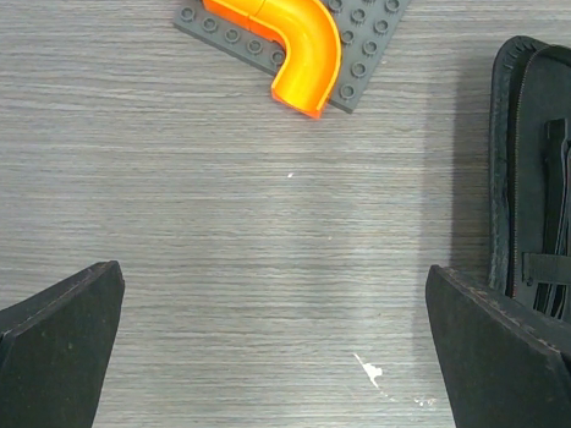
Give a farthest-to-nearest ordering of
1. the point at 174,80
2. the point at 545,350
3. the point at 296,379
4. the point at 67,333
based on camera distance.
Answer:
the point at 174,80, the point at 296,379, the point at 67,333, the point at 545,350

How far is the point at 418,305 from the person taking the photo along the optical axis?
31.9 cm

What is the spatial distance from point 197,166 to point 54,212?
0.093 metres

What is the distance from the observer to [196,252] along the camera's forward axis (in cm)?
32.2

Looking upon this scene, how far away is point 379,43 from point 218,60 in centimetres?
10.3

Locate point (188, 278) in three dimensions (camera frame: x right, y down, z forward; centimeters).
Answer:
(-5.9, 3.9, 32.1)

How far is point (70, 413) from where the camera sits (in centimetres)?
11.3

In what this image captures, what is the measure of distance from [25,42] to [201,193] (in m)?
0.153

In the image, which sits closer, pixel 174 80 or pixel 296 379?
pixel 296 379

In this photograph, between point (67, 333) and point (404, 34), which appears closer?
point (67, 333)

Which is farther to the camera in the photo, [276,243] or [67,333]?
[276,243]

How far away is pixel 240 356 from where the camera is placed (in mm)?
315

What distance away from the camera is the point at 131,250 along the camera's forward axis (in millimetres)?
322

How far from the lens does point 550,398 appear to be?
0.082m

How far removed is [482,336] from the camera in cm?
10.9

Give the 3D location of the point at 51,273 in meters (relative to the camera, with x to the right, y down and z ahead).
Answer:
(-0.143, 0.036, 0.321)

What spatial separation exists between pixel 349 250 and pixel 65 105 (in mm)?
200

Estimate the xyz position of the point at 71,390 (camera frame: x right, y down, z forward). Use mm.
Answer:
(-46, 38, 114)

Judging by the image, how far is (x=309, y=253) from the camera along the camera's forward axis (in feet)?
1.057

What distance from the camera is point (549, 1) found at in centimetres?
34.0

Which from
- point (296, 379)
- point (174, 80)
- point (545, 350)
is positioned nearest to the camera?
point (545, 350)

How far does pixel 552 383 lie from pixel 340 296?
0.784ft

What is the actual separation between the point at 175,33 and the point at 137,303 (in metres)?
0.172
